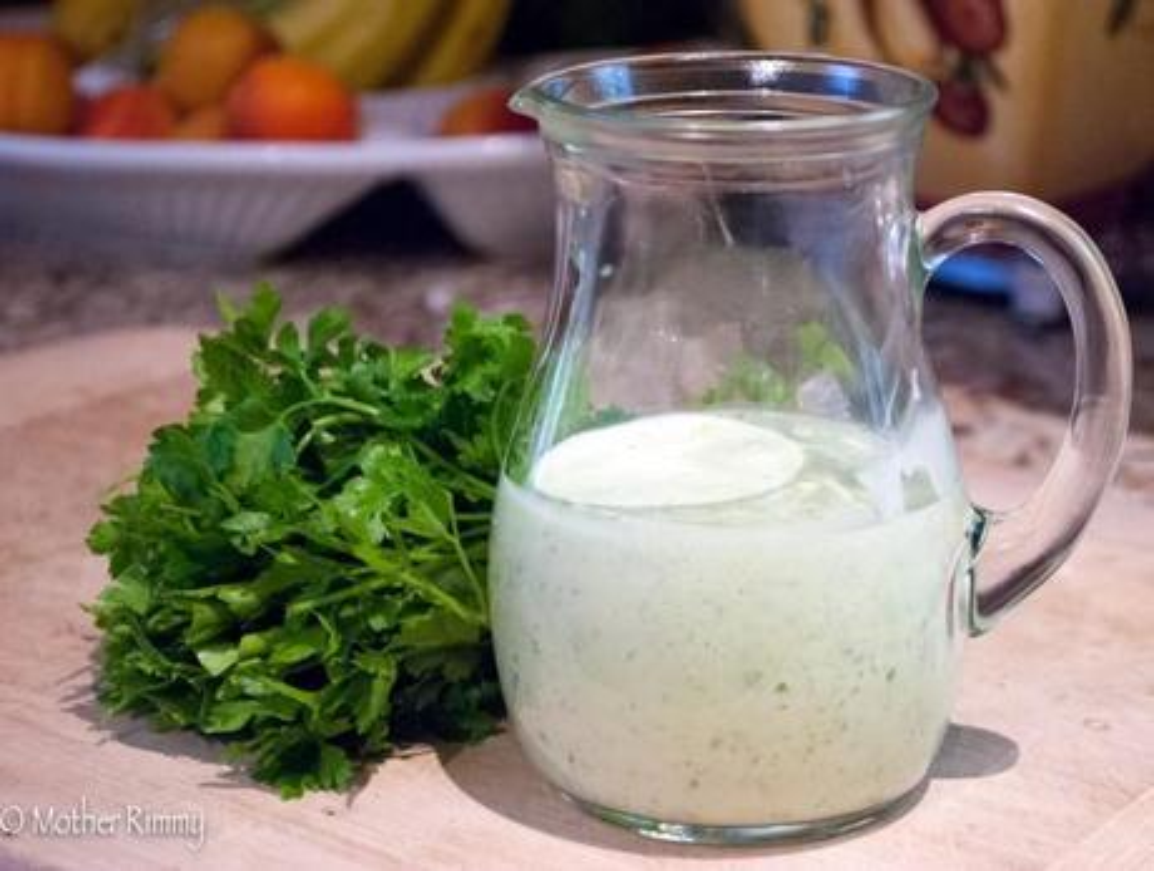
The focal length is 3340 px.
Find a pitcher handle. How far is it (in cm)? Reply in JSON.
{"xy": [1095, 392], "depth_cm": 78.6}
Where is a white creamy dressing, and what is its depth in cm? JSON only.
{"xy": [731, 616], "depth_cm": 73.3}
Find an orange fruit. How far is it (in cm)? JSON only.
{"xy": [292, 104], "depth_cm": 133.4}
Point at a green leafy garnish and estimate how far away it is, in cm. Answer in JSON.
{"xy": [314, 543], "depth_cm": 79.6}
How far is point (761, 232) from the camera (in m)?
0.759
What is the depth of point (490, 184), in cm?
135.5
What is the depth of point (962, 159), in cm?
121.2
